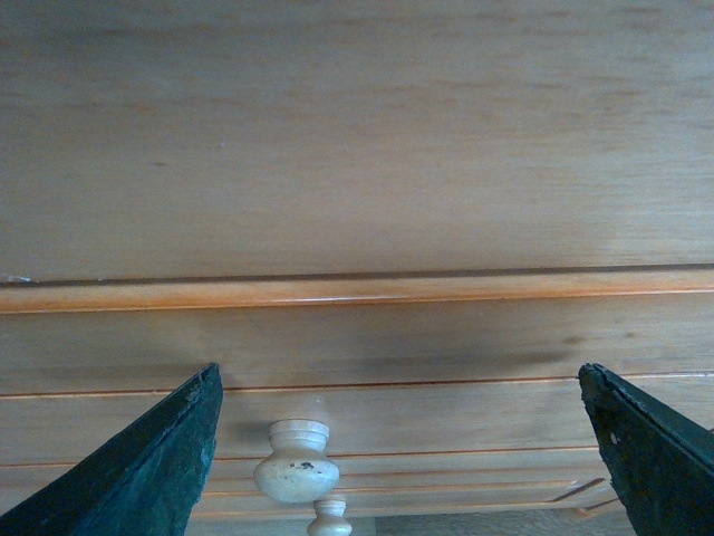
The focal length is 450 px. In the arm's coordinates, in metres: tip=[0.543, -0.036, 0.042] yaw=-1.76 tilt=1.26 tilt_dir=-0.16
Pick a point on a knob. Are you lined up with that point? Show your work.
Knob: pixel (296, 459)
Going straight down, the gripper lands at: (392, 372)
Gap right in the image ≈ -0.027 m
Gap up in the image ≈ -0.007 m
Image right, in the arm's axes = (cos(yaw), sin(yaw)) = (cos(-1.76), sin(-1.76)) = (-0.188, -0.982)
Image up, in the arm's axes = (-sin(yaw), cos(yaw)) = (0.982, -0.188)
Move = gap right × image right + gap up × image up = -0.027 × (-0.188, -0.982) + (-0.007) × (0.982, -0.188) = (-0.002, 0.028) m
Target = tip + move = (0.543, -0.036) + (-0.002, 0.028) = (0.541, -0.008) m
Length of the move = √((-0.002)² + 0.028²) = 0.028 m
Lined up (within 0.02 m)? 0.028 ≥ 0.02, so no
